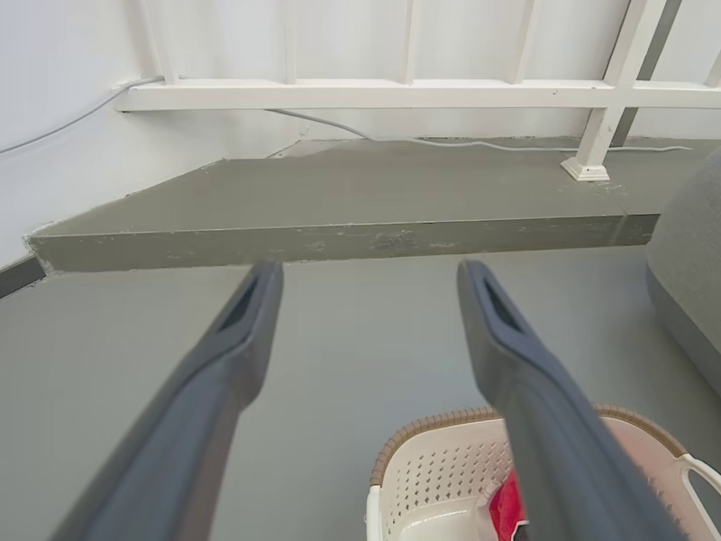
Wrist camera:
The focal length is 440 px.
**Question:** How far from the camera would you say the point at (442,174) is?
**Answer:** approximately 86.9 cm

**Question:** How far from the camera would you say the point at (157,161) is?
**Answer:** approximately 77.6 cm

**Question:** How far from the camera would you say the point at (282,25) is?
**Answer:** approximately 64.2 cm

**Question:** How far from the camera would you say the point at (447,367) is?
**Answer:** approximately 61.8 cm

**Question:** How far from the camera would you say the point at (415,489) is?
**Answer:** approximately 44.7 cm

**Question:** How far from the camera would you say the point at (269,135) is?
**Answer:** approximately 92.1 cm

